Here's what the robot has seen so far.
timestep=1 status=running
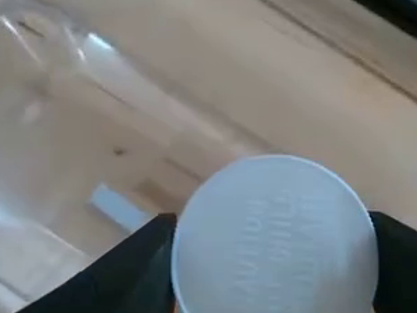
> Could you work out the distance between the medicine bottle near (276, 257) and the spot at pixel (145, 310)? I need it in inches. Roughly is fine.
It's about 1 inch.
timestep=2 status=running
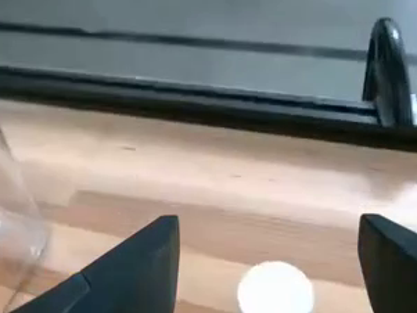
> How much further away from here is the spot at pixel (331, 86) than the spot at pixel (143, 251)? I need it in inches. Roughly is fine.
Looks like 62 inches.
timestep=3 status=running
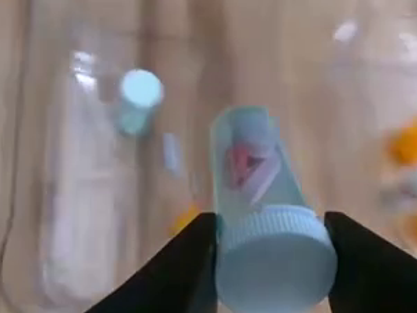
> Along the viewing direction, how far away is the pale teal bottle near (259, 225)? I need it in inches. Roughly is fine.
3 inches, roughly.
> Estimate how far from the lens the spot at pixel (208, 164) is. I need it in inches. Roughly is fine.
15 inches, roughly.
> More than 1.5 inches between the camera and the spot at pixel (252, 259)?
yes
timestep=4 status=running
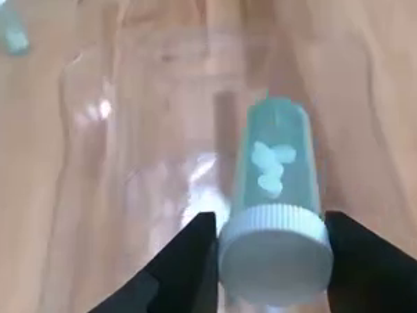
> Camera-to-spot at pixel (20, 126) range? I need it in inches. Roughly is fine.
Maybe 15 inches.
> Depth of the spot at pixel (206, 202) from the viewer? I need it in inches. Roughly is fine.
Maybe 12 inches.
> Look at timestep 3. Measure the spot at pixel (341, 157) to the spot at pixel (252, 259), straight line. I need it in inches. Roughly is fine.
Straight line: 13 inches.
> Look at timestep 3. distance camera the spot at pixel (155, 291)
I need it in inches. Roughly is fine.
Approximately 3 inches.
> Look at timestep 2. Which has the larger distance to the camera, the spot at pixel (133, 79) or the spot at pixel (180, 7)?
The spot at pixel (180, 7) is more distant.
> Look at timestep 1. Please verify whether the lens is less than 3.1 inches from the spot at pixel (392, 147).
no
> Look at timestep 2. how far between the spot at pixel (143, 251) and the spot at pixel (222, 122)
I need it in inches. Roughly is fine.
Somewhere around 10 inches.
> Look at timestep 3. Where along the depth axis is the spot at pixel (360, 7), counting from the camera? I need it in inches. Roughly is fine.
About 19 inches from the camera.
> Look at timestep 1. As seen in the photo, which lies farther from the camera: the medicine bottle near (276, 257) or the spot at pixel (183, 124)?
It would be the spot at pixel (183, 124).
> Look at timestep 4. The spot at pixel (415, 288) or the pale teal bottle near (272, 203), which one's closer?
The spot at pixel (415, 288).
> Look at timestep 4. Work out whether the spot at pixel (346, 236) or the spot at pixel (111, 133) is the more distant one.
Probably the spot at pixel (111, 133).
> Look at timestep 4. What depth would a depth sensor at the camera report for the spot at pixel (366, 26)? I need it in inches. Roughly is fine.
That's 16 inches.
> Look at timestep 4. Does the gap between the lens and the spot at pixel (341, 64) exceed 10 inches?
yes
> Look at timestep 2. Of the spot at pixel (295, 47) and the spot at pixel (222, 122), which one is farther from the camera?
I think the spot at pixel (295, 47).
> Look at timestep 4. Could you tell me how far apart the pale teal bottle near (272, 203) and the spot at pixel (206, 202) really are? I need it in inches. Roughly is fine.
8 inches
